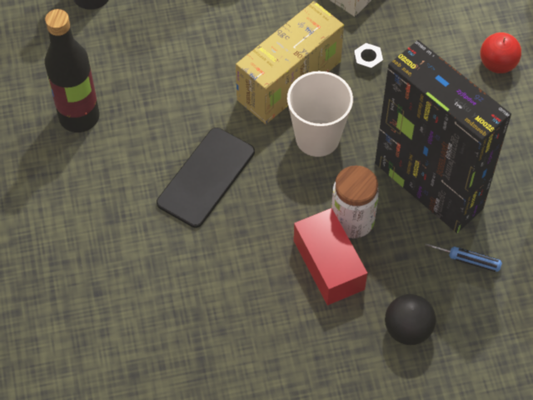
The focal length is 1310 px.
the phone at column 206, row 177 z-depth (metres)	1.9
the bottle at column 70, row 76 camera distance (metres)	1.8
est. distance the box at column 288, row 60 to the bottle at column 70, row 76 (metres)	0.3
the box at column 288, row 60 z-depth (metres)	1.8
the surface at column 109, row 225 depth (metres)	1.8
camera range to the nut at column 368, row 52 (metres)	2.0
